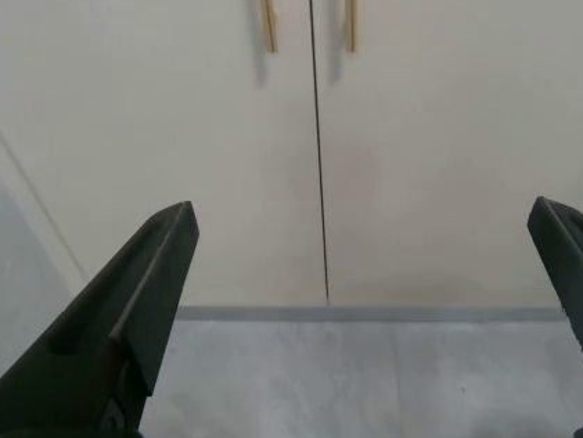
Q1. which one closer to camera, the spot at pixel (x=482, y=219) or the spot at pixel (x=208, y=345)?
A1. spot at pixel (x=482, y=219)

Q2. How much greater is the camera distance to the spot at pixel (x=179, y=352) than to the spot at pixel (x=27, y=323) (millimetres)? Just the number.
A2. 155

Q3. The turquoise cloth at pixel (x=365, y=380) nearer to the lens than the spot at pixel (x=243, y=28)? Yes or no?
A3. can't see any turquoise cloth

